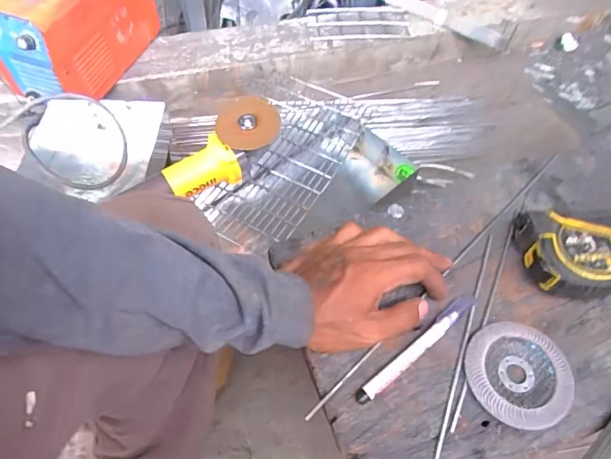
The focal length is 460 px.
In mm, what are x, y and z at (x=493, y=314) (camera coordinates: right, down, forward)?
(164, 74, 397)

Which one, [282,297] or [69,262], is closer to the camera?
[69,262]

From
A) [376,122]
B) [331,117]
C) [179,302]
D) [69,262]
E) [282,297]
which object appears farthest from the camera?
[376,122]

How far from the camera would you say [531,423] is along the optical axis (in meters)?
0.341

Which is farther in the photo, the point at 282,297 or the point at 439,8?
the point at 439,8

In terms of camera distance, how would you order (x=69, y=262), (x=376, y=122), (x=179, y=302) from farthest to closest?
1. (x=376, y=122)
2. (x=179, y=302)
3. (x=69, y=262)

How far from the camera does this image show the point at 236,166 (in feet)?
2.279

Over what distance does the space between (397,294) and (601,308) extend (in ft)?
0.589

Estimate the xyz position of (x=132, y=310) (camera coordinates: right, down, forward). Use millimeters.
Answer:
(-106, 49, 278)

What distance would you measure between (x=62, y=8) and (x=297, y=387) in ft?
2.535

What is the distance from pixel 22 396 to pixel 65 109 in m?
0.725

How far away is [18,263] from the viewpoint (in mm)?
233

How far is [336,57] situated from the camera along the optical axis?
108.2 centimetres

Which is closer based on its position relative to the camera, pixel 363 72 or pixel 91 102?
pixel 91 102

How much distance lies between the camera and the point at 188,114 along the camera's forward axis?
43.11 inches

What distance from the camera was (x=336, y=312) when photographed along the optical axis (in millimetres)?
349

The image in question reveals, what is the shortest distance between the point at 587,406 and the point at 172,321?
1.067 feet

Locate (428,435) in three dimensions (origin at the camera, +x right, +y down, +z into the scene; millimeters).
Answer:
(94, 157, 347)

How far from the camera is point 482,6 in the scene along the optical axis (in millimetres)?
1173

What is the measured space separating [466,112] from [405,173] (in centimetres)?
39.7

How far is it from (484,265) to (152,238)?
0.966ft

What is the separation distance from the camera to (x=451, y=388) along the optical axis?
0.363 meters

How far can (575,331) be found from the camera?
392 mm
